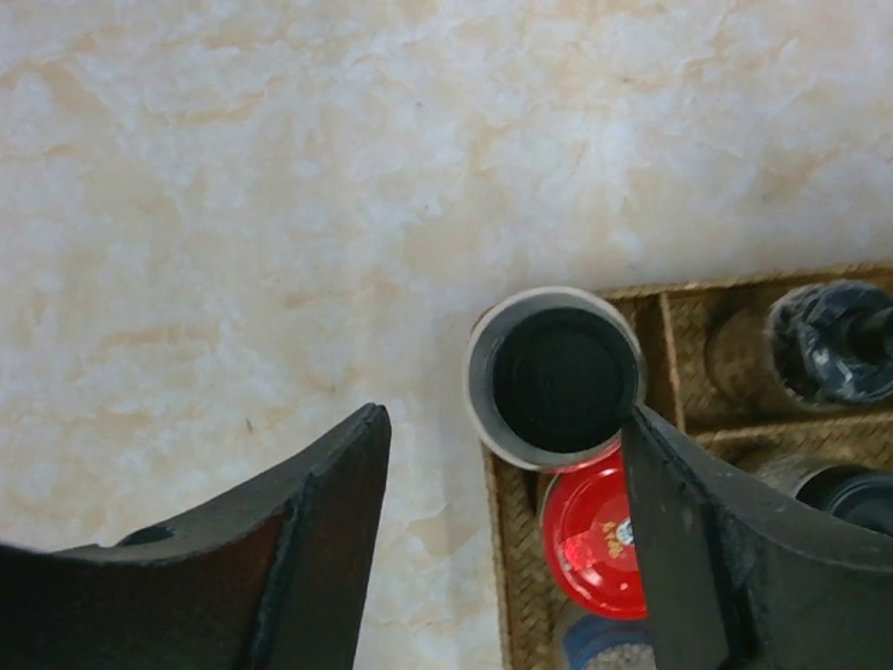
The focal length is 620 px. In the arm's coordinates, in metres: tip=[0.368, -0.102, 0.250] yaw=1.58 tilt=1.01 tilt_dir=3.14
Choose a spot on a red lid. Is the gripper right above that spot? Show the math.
Red lid: at (587, 511)
Where the gripper would land: (493, 426)
Offset right in the image ≈ 0.036 m
Offset up in the image ≈ -0.034 m
Image right, in the arm's axes = (cos(yaw), sin(yaw)) = (cos(1.58), sin(1.58)) = (-0.009, 1.000)
Image up, in the arm's axes = (-sin(yaw), cos(yaw)) = (-1.000, -0.009)
Move = offset right × image right + offset up × image up = 0.036 × (-0.009, 1.000) + (-0.034) × (-1.000, -0.009) = (0.034, 0.036) m
New position = tip + move = (0.368, -0.102) + (0.034, 0.036) = (0.402, -0.066) m
Distance to move = √(0.034² + 0.036²) = 0.050 m
Lined up (within 0.02 m)? 0.050 ≥ 0.02, so no
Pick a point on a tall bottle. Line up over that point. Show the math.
Tall bottle: at (817, 351)
Where the gripper would land: (493, 426)
Offset right in the image ≈ 0.144 m
Offset up in the image ≈ 0.034 m
Image right, in the arm's axes = (cos(yaw), sin(yaw)) = (cos(1.58), sin(1.58)) = (-0.009, 1.000)
Image up, in the arm's axes = (-sin(yaw), cos(yaw)) = (-1.000, -0.009)
Move = offset right × image right + offset up × image up = 0.144 × (-0.009, 1.000) + 0.034 × (-1.000, -0.009) = (-0.035, 0.144) m
New position = tip + move = (0.368, -0.102) + (-0.035, 0.144) = (0.333, 0.042) m
Distance to move = √((-0.035)² + 0.144²) = 0.148 m
Lined up to begin with (within 0.02 m)? 0.148 ≥ 0.02, so no
